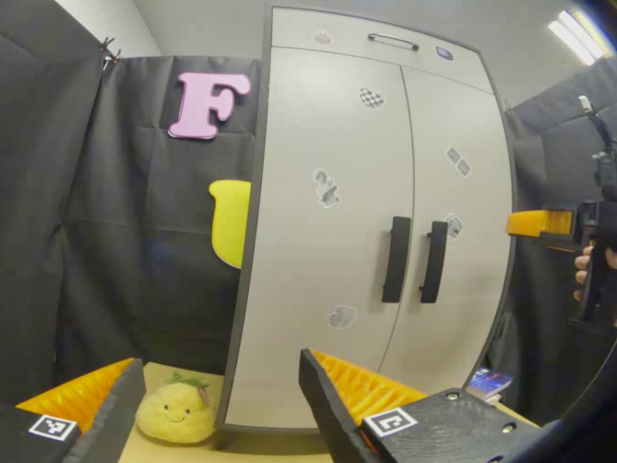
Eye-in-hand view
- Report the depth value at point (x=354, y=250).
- 48.5 centimeters.
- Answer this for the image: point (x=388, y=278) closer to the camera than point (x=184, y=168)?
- Yes.
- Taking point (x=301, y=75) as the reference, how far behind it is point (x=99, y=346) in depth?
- 34.1 centimeters.
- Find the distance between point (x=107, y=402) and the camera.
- 8.2 centimeters.
